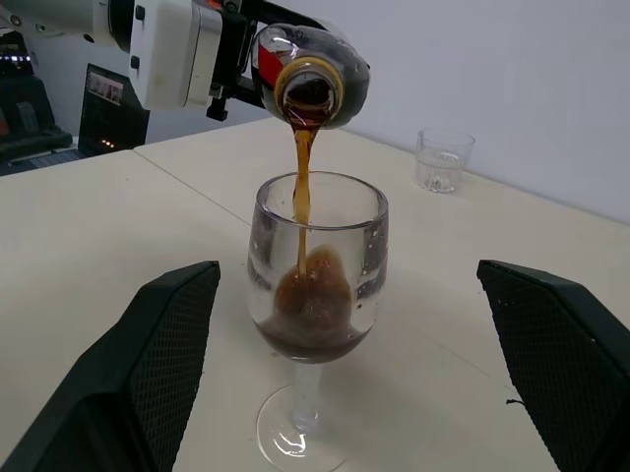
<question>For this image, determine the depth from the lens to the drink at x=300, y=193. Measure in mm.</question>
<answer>182</answer>
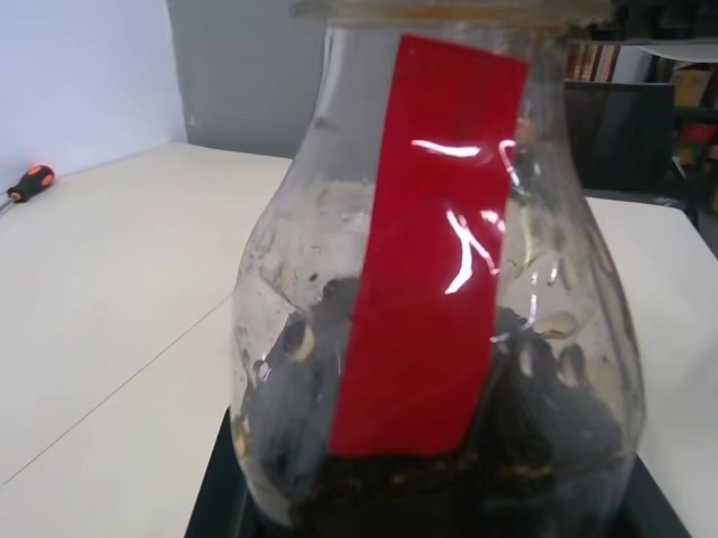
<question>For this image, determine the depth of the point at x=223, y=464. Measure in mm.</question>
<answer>73</answer>
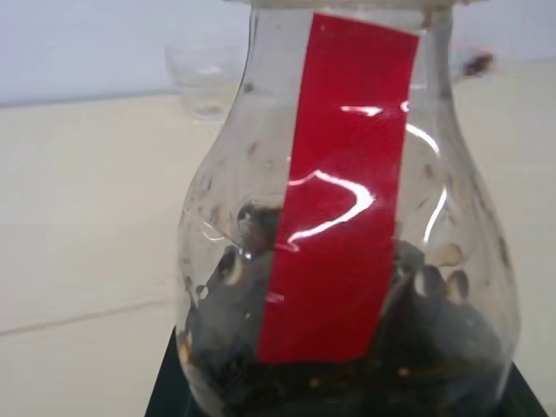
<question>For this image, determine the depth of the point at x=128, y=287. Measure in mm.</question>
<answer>233</answer>
